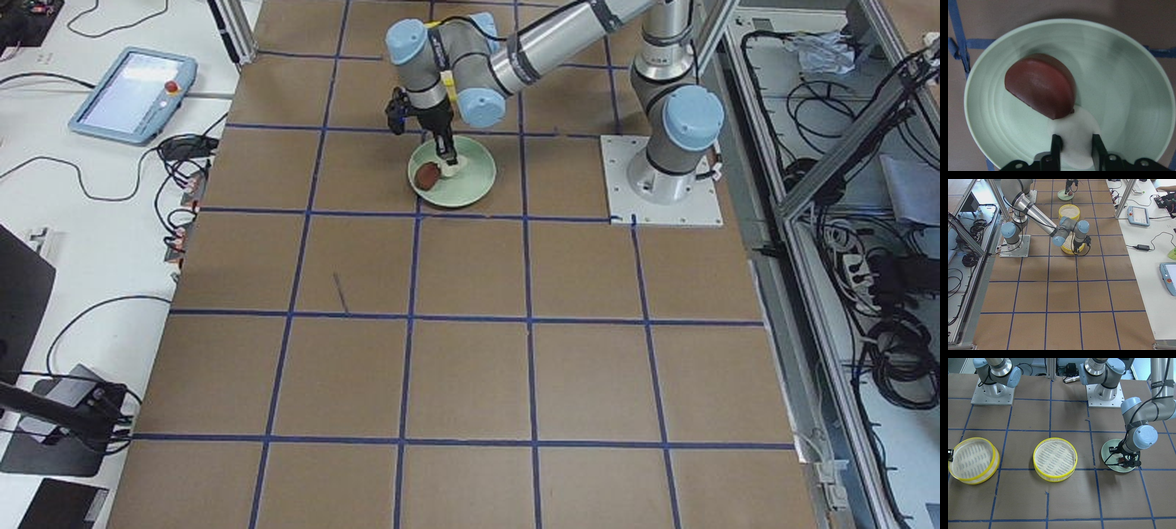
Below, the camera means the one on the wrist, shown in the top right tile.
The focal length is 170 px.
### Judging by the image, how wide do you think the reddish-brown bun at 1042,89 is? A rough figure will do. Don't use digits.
six centimetres

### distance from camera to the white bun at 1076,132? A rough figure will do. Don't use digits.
fifteen centimetres

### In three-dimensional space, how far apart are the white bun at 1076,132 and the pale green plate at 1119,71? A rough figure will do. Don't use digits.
seven centimetres

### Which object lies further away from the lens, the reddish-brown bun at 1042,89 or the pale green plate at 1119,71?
the pale green plate

